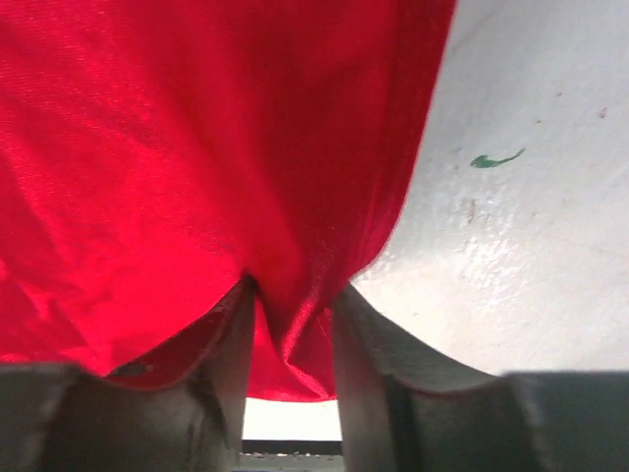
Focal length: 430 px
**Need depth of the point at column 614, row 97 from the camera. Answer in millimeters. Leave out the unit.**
97

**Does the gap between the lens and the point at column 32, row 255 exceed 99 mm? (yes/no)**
Yes

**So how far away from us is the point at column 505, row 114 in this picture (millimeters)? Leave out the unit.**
100

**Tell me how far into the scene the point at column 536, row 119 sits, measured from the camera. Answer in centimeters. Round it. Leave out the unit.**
10

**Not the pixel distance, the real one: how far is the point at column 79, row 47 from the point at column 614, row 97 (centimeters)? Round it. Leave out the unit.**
12

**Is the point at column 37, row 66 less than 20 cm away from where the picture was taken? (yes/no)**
Yes

